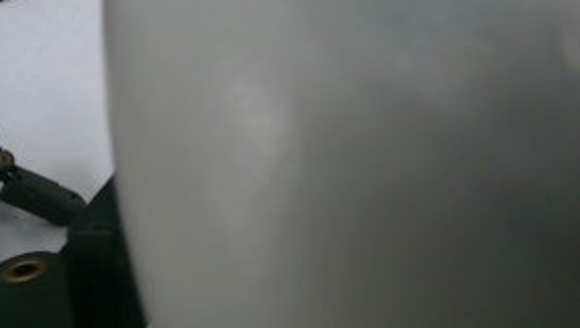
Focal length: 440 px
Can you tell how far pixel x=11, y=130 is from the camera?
0.265 m
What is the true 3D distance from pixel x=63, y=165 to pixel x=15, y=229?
0.045 m
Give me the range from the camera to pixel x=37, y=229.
0.228 m
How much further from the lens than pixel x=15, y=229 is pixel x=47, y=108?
0.051 m
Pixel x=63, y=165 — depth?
0.252 m
